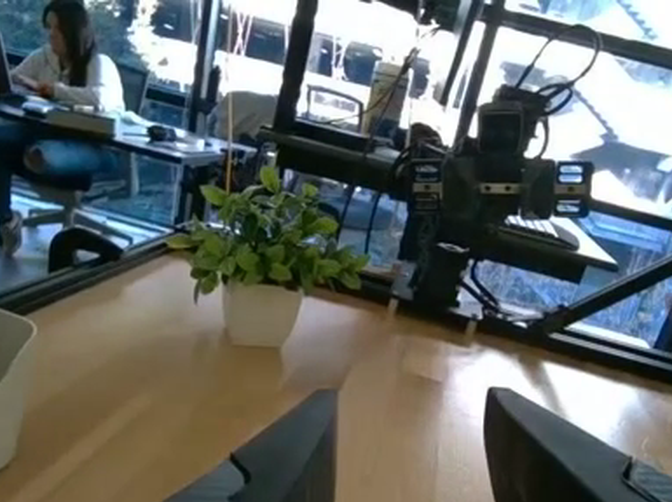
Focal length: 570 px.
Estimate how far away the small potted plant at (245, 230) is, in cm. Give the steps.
Real size ≈ 13.1 cm
Endpoints: (212, 186), (299, 302)
Size in the image = sqrt((299 - 212)^2 + (302 - 186)^2) = 145 px
Depth = focal length * real size / size in the image = 570 * 13.1 / 145 = 51.5 cm
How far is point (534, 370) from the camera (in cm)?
69.1
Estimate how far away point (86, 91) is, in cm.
271.7
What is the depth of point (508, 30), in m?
3.162
